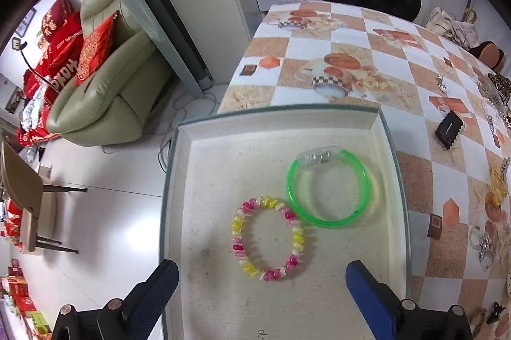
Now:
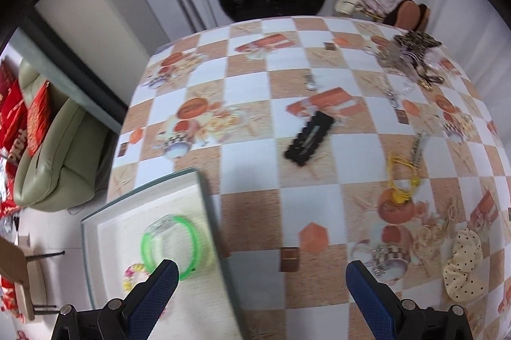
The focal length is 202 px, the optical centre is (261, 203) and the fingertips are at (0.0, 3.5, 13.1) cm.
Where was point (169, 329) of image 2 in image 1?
[292, 292]
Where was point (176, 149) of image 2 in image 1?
[330, 89]
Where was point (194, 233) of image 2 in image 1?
[366, 176]
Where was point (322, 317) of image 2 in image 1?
[445, 289]
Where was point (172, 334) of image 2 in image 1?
[293, 301]
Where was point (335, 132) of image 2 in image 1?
[462, 133]
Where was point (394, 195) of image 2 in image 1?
[494, 198]
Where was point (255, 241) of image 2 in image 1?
[413, 201]
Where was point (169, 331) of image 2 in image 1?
[291, 296]
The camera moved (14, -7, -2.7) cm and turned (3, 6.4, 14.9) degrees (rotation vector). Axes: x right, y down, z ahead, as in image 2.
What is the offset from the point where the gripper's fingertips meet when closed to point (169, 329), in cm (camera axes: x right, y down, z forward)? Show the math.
Match in image 1: (292, 292)
Lens distortion: too large to triangulate
Depth by eye ≈ 19.0 cm
Right of the camera ≈ -11.2 cm
Down from the camera ≈ 15.2 cm
From the fingertips = (right, down, depth) - fingertips = (-11.2, 15.2, 19.0) - (0.0, 3.5, 13.1) = (-11.2, 11.7, 5.9) cm
Between the fingers? no
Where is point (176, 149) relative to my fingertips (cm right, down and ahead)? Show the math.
Match in image 1: (330, 89)
Lens distortion: too large to triangulate
Depth by eye ≈ 25.1 cm
Right of the camera ≈ -11.6 cm
Down from the camera ≈ -7.4 cm
From the fingertips = (right, down, depth) - fingertips = (-11.6, -7.4, 25.1) - (0.0, 3.5, 13.1) = (-11.6, -10.9, 12.0) cm
Between the fingers? no
